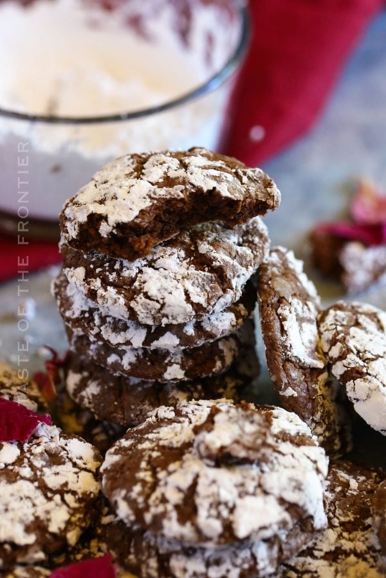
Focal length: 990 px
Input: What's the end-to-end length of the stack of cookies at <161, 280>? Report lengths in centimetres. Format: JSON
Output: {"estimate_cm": 8.4}
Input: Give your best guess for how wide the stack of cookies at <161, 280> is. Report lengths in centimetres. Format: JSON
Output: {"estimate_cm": 5.9}
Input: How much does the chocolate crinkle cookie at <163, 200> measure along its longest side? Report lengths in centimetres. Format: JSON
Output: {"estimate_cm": 6.1}
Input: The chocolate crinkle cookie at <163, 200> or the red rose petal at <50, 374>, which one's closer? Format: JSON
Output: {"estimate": "chocolate crinkle cookie"}
